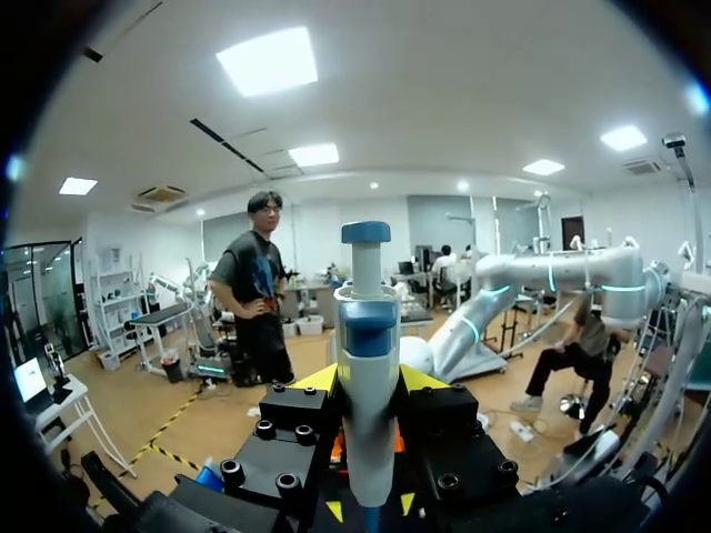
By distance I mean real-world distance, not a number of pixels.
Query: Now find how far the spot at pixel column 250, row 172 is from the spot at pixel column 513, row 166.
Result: It comes to 4.23 metres.
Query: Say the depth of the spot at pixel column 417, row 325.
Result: Somewhere near 1.75 metres.
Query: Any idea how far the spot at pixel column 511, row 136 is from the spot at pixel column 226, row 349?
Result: About 4.26 metres, straight-line.
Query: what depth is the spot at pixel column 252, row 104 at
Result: Maybe 1.39 metres.
